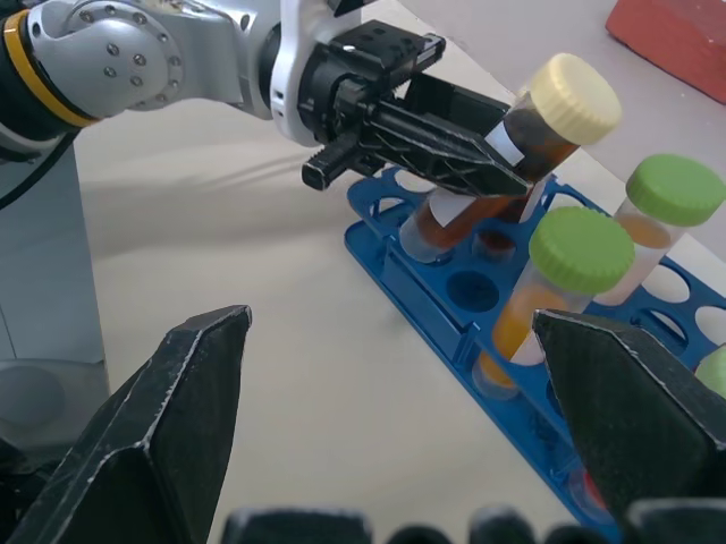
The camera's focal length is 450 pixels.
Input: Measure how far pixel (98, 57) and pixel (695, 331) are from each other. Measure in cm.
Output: 31.6 cm
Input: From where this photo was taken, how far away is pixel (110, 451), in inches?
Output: 2.2 in
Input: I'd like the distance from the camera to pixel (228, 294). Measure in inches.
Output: 10.8 in
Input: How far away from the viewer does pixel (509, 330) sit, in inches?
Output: 8.0 in
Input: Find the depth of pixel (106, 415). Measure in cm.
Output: 6.1 cm
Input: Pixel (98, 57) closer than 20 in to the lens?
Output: Yep
